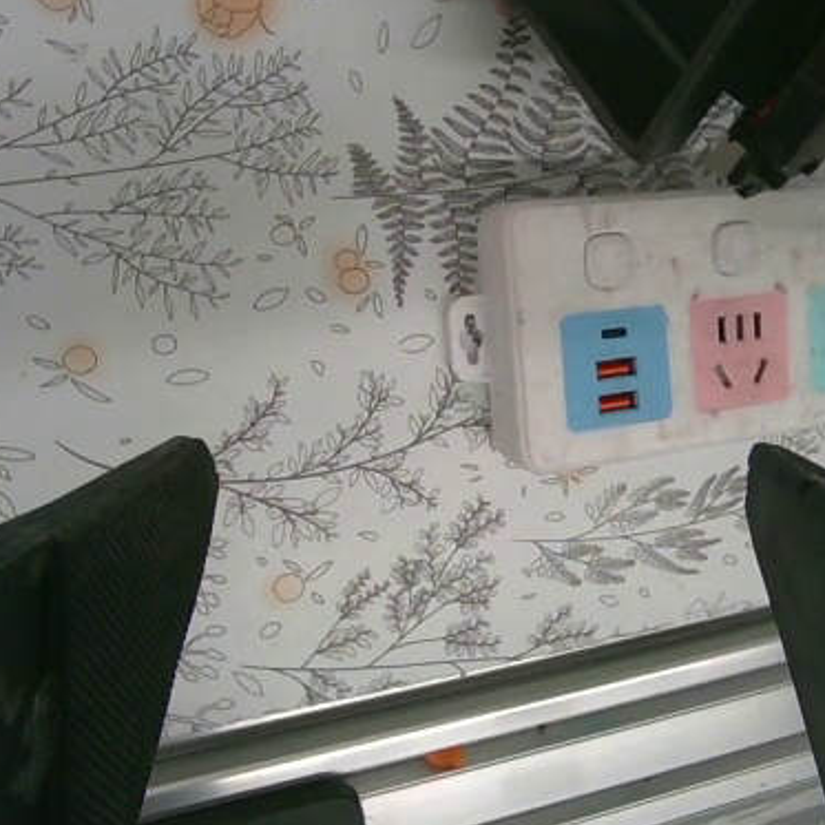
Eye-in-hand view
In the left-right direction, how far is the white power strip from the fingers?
right 5.9cm

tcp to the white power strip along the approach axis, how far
9.1cm

